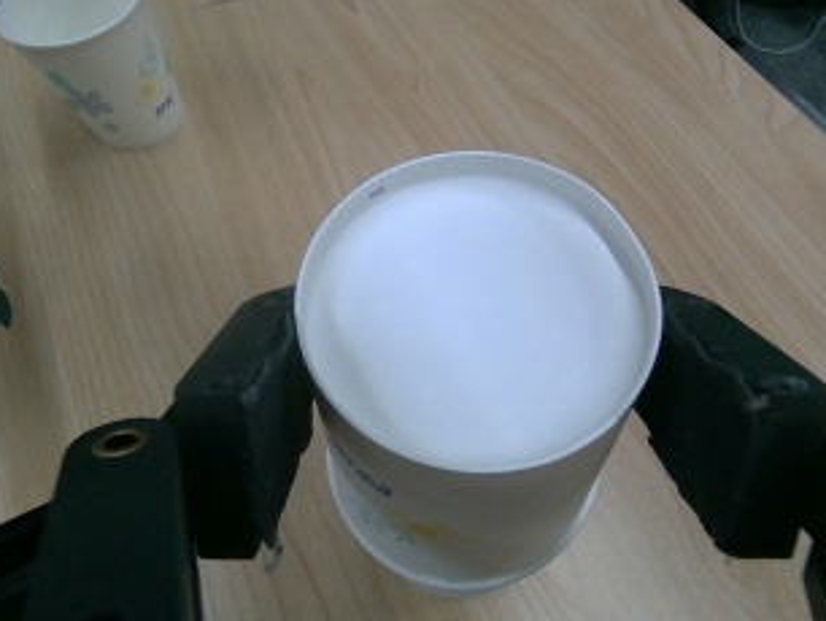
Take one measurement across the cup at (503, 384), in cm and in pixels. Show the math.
Physical span ≈ 5.0 cm
Edges: (298, 293), (616, 434)
Span in pixels = √((616 − 298)² + (434 − 293)²) = 348 px
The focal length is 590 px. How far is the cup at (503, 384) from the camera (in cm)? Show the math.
Distance = focal length × physical span / span in pixels = 590 × 5.0 / 348 = 8.5 cm
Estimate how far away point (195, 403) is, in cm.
6.7
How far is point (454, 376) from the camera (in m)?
0.083
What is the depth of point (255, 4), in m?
0.397
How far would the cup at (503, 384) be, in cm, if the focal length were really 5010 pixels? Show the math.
Distance = focal length × physical span / span in pixels = 5010 × 5.0 / 348 = 72.0 cm
